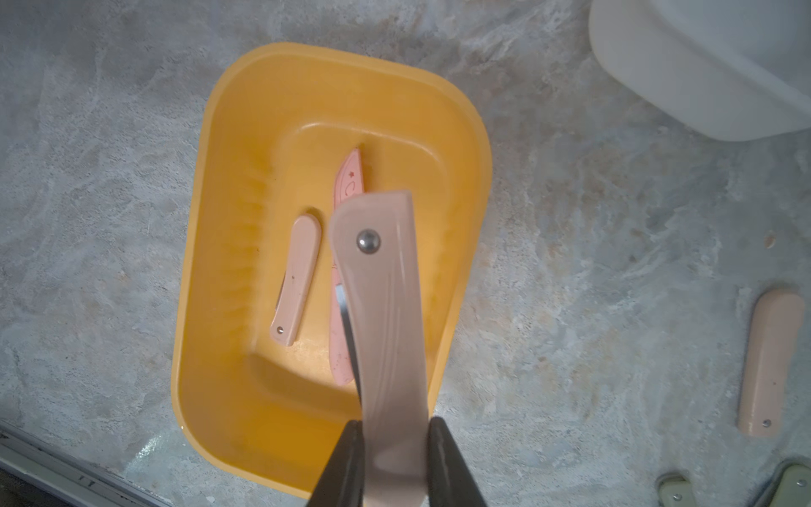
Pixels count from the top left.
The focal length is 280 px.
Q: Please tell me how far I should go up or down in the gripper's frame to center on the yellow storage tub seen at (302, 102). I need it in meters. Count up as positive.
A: 0.094
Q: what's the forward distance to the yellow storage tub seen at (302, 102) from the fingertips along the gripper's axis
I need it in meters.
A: 0.157
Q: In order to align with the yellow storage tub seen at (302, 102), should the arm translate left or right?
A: left
